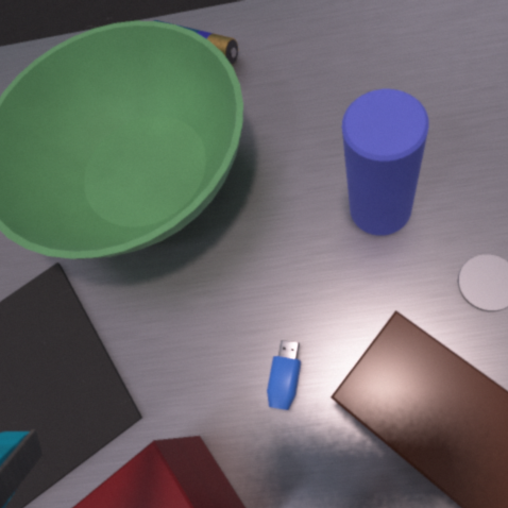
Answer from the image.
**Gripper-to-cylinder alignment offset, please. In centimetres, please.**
right by 1.6, then up by 3.9

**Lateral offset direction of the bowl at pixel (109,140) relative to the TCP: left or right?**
left

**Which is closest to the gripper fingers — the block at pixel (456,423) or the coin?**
block

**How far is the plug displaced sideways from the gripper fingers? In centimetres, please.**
left by 1.8

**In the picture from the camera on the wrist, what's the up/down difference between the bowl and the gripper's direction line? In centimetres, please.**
up by 3.5

